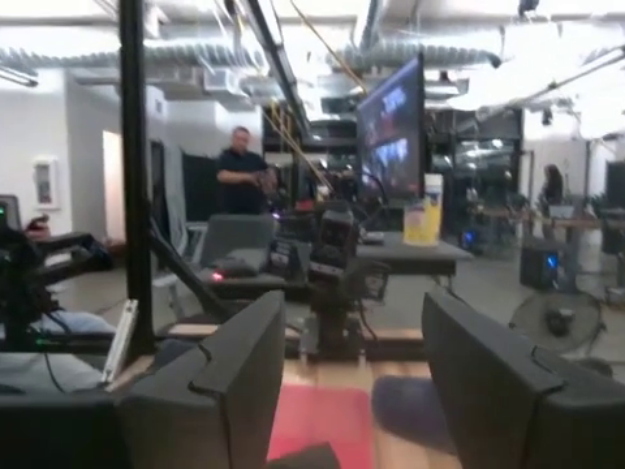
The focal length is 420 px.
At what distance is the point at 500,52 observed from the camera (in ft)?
15.16

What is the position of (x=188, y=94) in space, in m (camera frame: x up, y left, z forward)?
(1.715, 1.519, 5.175)

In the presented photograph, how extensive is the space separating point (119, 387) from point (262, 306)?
2.204 ft

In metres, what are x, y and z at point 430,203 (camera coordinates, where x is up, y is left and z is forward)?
(0.090, -0.346, 1.230)

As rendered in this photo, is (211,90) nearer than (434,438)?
No

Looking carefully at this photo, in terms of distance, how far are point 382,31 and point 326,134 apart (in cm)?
132.8

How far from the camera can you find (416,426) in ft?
1.78

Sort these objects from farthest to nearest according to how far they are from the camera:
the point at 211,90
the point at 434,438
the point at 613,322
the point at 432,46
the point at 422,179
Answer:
the point at 211,90, the point at 432,46, the point at 613,322, the point at 422,179, the point at 434,438

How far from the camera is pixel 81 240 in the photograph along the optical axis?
0.98 metres

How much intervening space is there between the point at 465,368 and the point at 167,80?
5666mm

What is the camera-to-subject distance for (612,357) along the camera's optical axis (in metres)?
2.99

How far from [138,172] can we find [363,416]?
56.4 cm

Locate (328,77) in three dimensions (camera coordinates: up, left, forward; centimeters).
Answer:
(192.9, -20.3, 517.6)

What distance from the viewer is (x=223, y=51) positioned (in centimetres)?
472.4

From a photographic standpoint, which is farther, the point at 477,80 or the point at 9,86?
the point at 477,80

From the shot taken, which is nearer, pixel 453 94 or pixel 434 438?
pixel 434 438

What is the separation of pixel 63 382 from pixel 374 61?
4.60 metres

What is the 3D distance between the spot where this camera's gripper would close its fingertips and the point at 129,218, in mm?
753

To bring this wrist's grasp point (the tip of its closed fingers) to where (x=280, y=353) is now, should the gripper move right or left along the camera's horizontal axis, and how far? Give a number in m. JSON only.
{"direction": "left", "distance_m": 0.019}

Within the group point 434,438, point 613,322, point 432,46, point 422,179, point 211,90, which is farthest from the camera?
point 211,90

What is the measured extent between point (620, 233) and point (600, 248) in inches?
11.98

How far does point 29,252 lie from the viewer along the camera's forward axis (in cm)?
80.0

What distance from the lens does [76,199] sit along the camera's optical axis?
4.96m

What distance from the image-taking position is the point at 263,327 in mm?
80

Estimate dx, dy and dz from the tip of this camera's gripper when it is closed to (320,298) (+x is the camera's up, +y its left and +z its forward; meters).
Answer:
(-0.103, -0.004, 0.693)

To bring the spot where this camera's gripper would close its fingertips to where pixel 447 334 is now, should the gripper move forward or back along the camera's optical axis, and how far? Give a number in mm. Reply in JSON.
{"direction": "back", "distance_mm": 19}

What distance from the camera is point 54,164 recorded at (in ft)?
15.61
